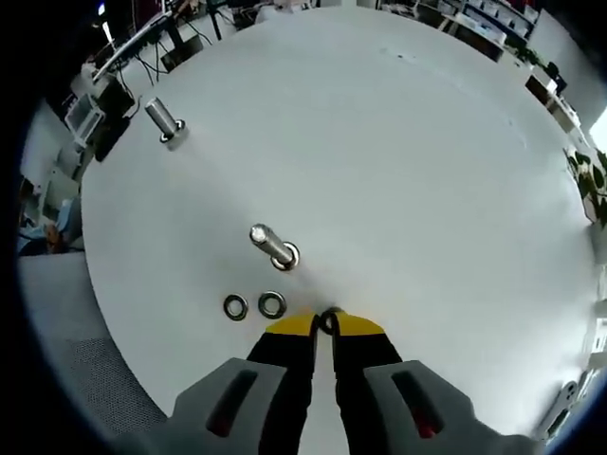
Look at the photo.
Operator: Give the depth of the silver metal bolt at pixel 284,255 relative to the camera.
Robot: 11.0 cm
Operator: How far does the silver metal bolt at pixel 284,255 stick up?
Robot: 6.0 cm
